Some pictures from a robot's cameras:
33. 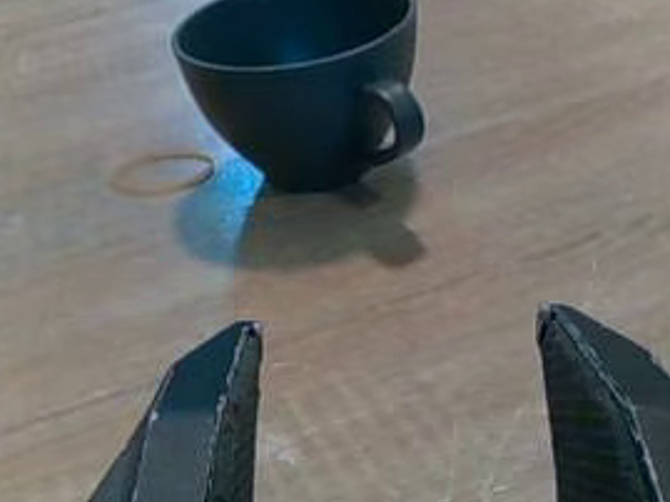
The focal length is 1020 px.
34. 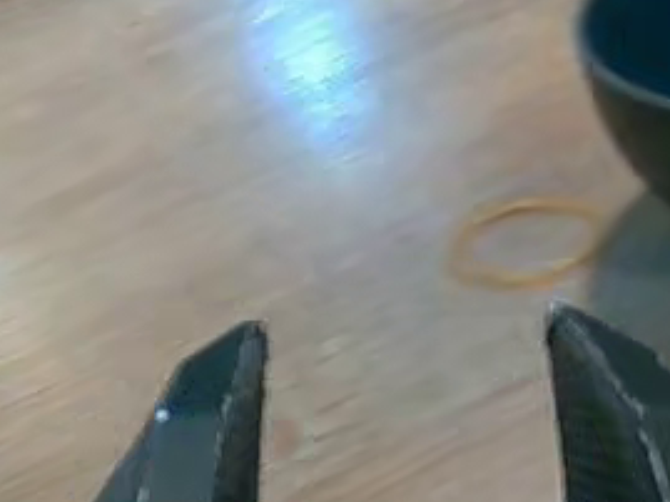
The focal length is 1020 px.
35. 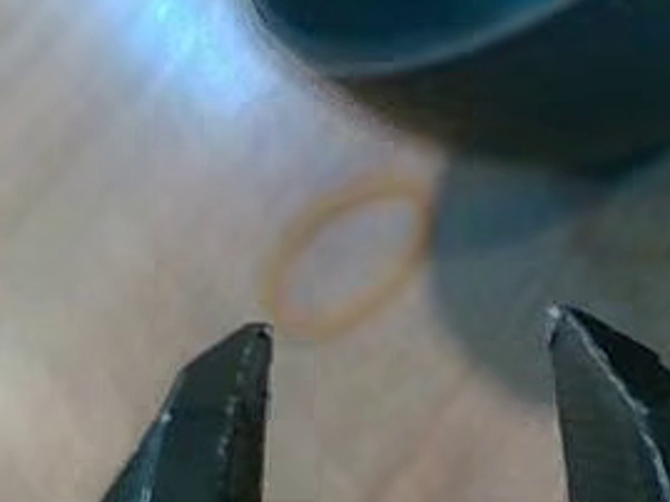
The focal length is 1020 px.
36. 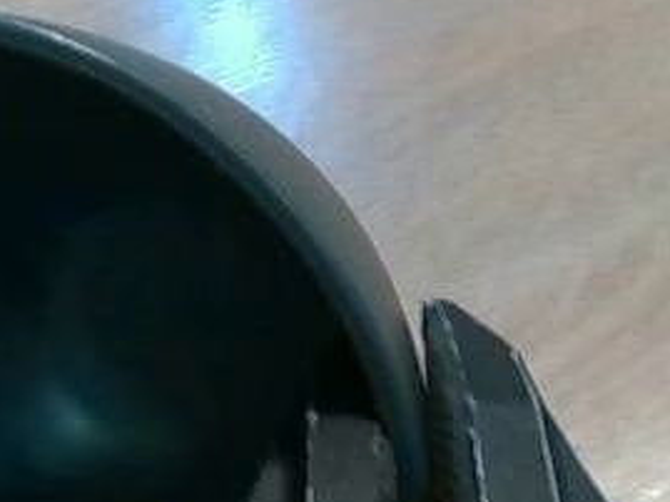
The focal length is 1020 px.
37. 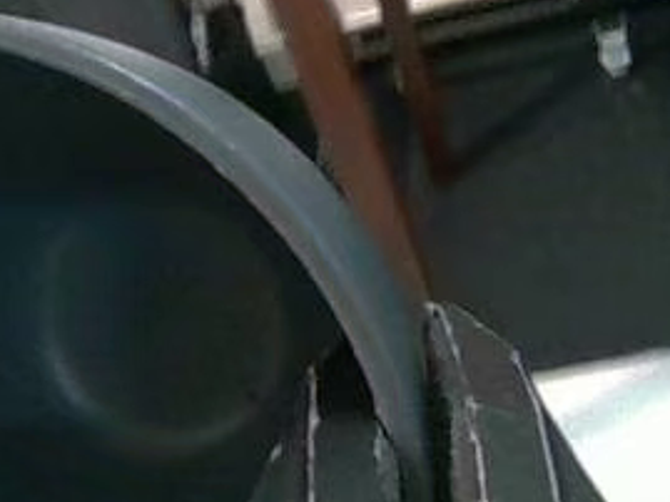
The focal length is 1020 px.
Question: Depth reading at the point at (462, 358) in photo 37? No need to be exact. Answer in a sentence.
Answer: The depth is 8 cm.

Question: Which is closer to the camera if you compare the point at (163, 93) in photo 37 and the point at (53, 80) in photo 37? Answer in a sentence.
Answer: The point at (163, 93) in photo 37 is the nearer one.

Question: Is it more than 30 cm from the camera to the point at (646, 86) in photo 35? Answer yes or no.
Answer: No

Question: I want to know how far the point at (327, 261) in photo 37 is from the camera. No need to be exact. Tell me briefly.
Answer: Estimated at 8 cm.

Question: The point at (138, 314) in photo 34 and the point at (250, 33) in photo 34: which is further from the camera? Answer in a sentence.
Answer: The point at (250, 33) in photo 34 sits farther back.

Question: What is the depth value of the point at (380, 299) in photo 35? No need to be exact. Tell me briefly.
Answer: 21 cm from the camera.

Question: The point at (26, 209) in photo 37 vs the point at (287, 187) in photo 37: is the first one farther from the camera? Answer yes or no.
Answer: Yes

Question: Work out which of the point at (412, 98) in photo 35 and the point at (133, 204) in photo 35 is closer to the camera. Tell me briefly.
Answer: the point at (412, 98) in photo 35

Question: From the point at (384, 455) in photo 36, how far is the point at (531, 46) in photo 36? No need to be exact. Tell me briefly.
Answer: Roughly 21 cm in a straight line.

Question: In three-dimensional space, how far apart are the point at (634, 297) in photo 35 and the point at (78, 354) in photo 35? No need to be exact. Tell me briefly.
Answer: Straight line: 15 cm.

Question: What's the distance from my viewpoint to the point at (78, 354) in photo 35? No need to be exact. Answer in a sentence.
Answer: It's roughly 27 cm from the lens.

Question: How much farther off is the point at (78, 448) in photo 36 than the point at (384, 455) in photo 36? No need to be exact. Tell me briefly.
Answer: Roughly 6 cm farther from the camera.

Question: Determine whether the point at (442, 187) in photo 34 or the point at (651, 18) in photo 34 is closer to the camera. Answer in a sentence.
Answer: The closer one is the point at (651, 18) in photo 34.

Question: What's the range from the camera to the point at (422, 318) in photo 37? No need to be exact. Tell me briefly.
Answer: Depth: 10 cm.

